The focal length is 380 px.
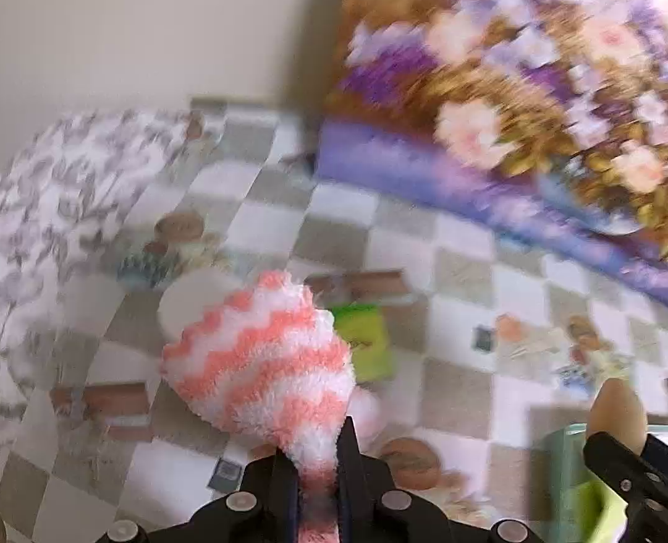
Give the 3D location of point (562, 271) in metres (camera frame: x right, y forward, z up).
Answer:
(0.268, 0.388, 0.010)

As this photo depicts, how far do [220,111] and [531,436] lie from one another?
0.484 meters

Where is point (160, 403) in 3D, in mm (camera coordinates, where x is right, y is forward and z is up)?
(-132, 254, -97)

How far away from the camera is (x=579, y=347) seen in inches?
12.98

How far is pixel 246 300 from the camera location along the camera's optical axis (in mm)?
115

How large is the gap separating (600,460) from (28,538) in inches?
15.18

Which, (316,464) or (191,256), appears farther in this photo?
(191,256)

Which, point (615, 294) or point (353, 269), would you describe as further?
point (615, 294)

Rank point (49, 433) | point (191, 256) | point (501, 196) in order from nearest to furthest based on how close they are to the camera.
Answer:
point (49, 433) < point (191, 256) < point (501, 196)

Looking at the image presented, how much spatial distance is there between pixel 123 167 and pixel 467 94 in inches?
15.62

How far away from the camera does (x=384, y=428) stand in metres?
0.265

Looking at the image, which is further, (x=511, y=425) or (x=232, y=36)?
(x=232, y=36)

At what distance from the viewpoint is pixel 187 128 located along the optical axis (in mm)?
452

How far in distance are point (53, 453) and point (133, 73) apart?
1.650ft

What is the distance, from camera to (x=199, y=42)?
16.27 inches

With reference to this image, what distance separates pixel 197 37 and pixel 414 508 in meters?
0.533

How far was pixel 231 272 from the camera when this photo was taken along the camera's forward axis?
0.331 m

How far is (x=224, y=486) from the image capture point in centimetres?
22.5

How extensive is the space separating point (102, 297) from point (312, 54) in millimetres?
364

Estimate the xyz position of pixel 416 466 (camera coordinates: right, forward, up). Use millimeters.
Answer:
(64, 250, -142)

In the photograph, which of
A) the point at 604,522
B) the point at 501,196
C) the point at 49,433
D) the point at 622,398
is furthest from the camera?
the point at 501,196

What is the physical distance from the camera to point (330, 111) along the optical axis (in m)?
0.367

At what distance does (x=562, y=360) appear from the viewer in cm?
31.9
